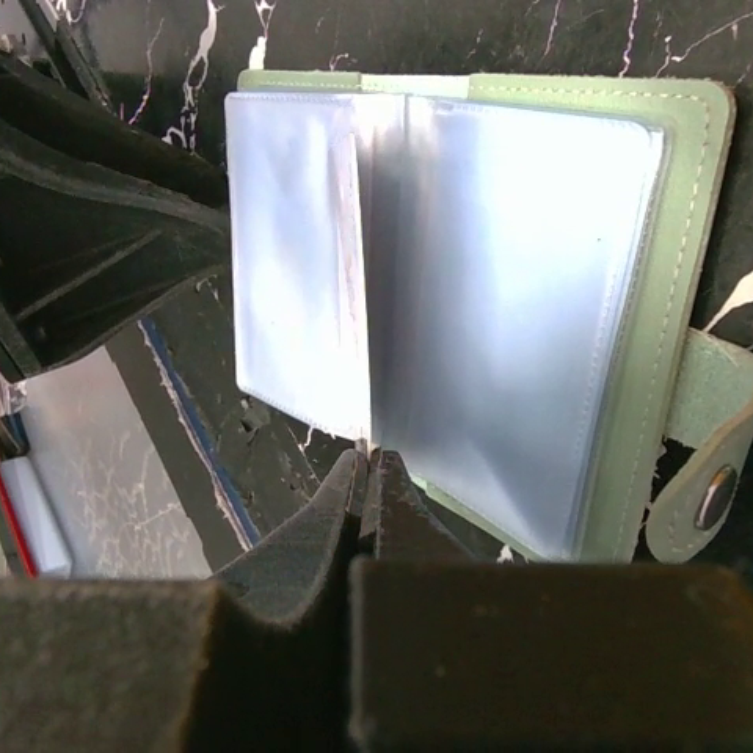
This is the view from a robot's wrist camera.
- Determine the physical width of the wallet at (474, 210). I need it in meters. Use a full sentence.
- Side to side, the width of the wallet at (474, 210) is about 0.102 metres.
- Quick one: the wallet at (474, 210) or the round metal stud at (719, 494), which is farther out from the camera? Use a full sentence.
- Of the round metal stud at (719, 494) and the wallet at (474, 210), the one with the larger depth is the wallet.
